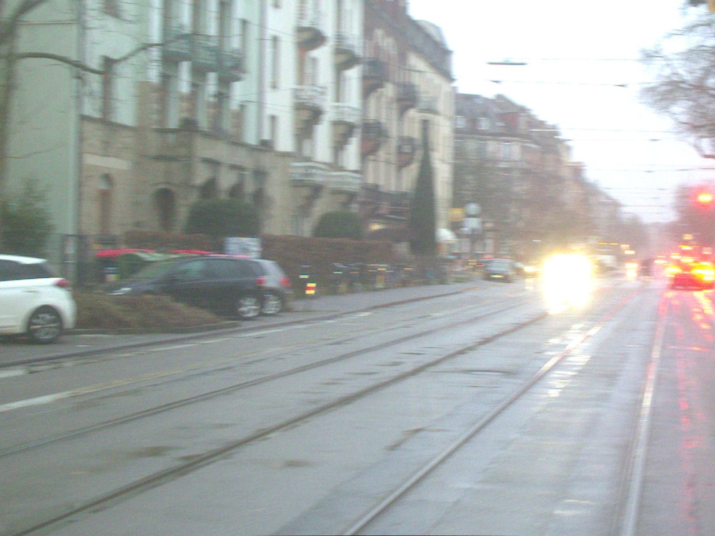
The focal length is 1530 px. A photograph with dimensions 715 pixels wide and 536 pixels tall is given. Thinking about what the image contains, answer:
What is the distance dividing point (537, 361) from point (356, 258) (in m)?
32.2

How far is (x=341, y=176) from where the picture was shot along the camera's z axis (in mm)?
76811

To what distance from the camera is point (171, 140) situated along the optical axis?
5031cm

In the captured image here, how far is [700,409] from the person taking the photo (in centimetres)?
1616

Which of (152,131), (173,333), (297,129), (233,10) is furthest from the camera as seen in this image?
(297,129)

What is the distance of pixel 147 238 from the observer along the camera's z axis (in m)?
45.4

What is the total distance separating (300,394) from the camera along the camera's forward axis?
1623 centimetres

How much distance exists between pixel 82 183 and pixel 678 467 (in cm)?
3572

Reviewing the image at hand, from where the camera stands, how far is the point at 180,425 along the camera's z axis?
1329 centimetres

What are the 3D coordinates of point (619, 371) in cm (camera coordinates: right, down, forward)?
(357, 141, 2087)

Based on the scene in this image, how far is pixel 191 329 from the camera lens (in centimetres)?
2862

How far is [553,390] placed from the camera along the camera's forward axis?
58.2 feet

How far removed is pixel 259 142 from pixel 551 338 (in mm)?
28726

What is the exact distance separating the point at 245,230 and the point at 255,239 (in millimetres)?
1701

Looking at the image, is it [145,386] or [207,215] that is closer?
[145,386]

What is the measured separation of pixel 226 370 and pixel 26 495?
33.4 ft

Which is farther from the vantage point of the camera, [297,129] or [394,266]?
[297,129]

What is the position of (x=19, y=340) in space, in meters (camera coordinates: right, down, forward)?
(-5.50, 1.17, 25.03)

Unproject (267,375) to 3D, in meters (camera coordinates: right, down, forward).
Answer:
(-1.08, 1.29, 18.58)

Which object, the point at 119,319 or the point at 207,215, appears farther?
the point at 207,215

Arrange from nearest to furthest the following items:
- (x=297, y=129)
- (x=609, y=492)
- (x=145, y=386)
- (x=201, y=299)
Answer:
(x=609, y=492) → (x=145, y=386) → (x=201, y=299) → (x=297, y=129)

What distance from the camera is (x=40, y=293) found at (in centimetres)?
2478

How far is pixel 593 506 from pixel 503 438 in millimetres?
3208
